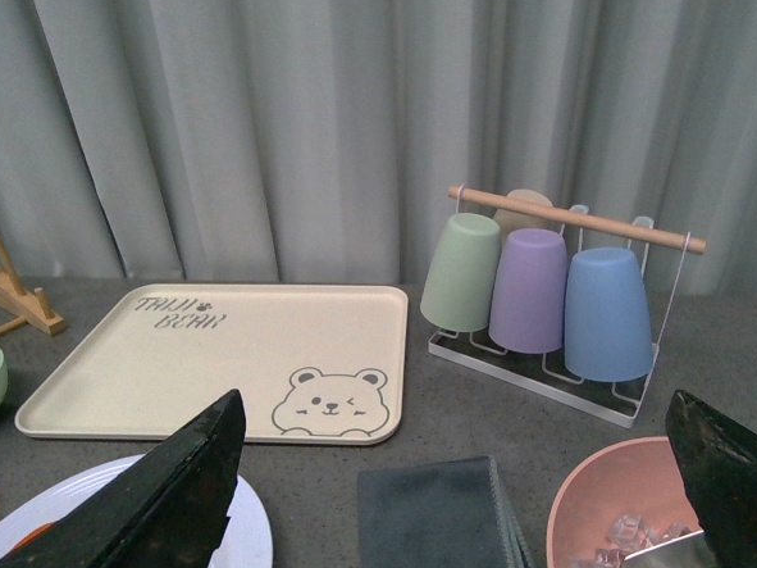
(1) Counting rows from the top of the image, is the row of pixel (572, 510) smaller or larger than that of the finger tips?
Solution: larger
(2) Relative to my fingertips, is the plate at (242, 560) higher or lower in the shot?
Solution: lower
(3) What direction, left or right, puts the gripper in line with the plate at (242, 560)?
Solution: left
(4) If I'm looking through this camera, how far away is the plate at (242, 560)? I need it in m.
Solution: 0.35
